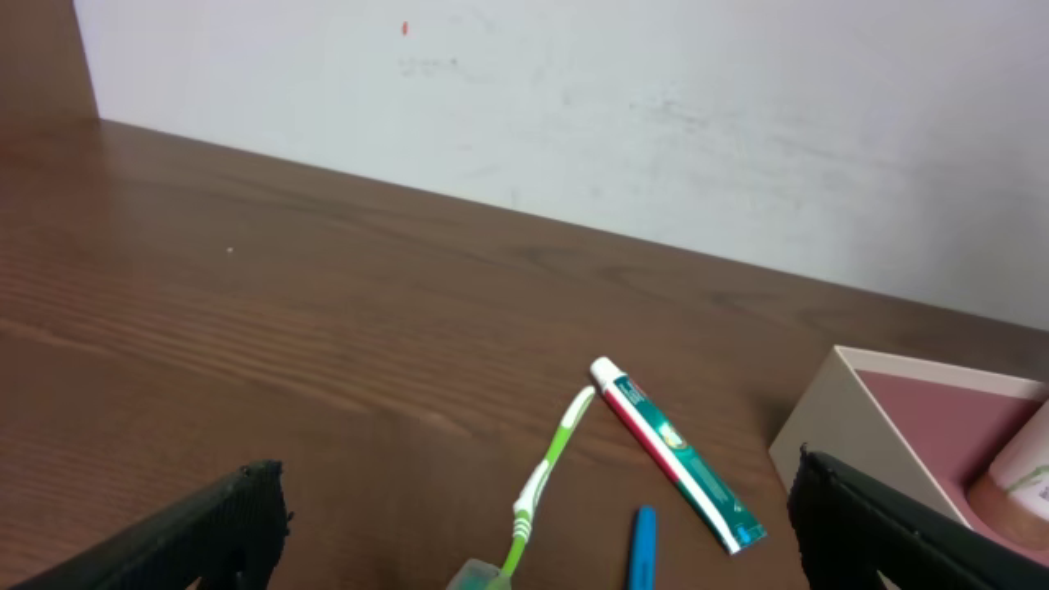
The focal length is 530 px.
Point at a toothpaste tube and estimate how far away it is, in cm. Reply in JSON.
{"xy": [738, 530], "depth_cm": 28.9}
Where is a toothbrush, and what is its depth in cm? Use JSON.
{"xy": [526, 505], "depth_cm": 27.7}
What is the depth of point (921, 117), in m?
0.524
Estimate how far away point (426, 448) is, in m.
0.307
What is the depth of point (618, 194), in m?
0.601
